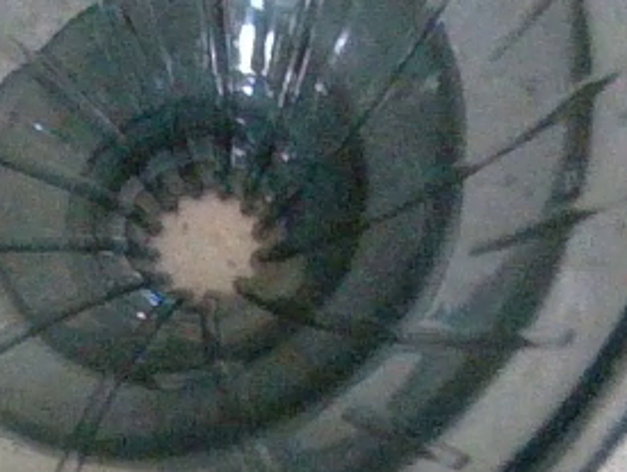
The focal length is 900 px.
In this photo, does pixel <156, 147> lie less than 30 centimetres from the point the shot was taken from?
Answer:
Yes.
